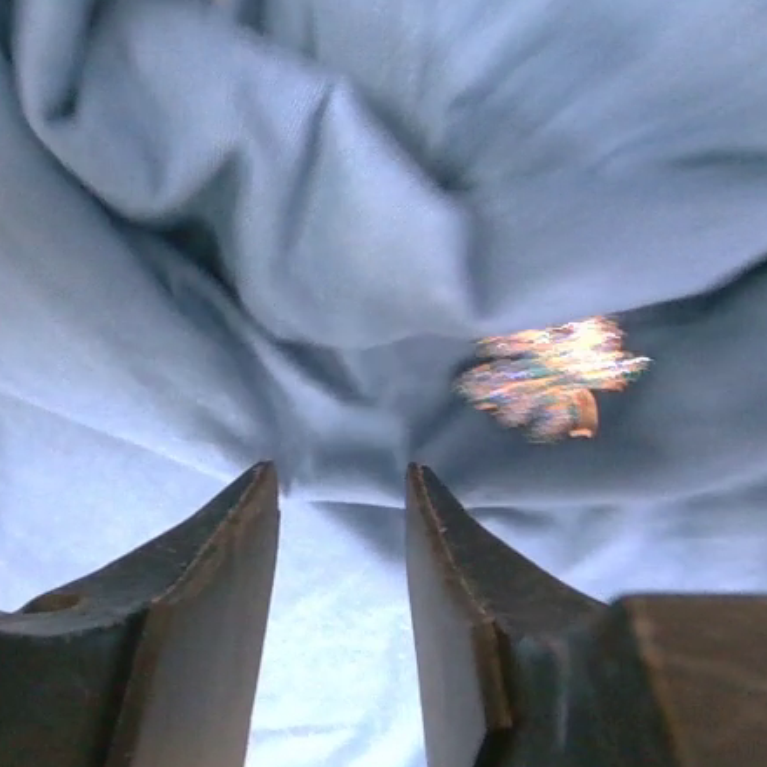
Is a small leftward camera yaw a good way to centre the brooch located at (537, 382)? no
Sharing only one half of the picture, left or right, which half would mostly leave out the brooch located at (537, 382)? left
